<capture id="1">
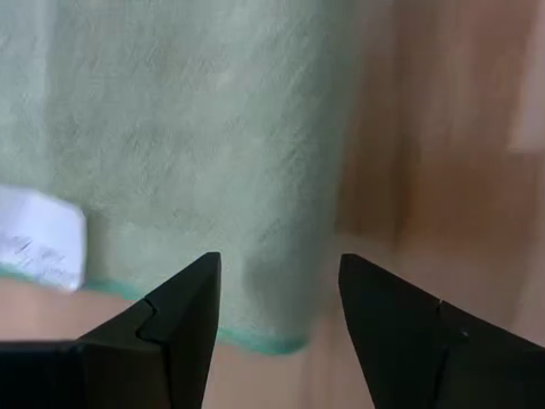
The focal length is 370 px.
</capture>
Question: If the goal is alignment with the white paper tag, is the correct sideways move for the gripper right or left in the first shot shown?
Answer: Left

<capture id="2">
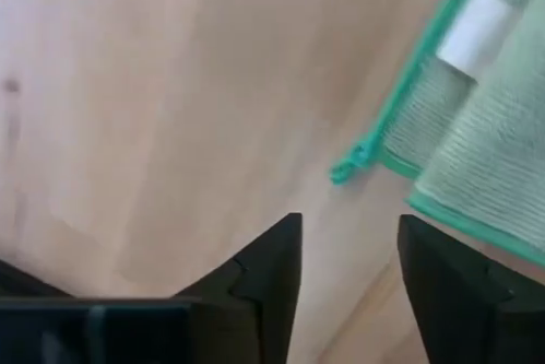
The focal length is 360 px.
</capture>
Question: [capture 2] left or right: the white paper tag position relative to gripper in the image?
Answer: Right

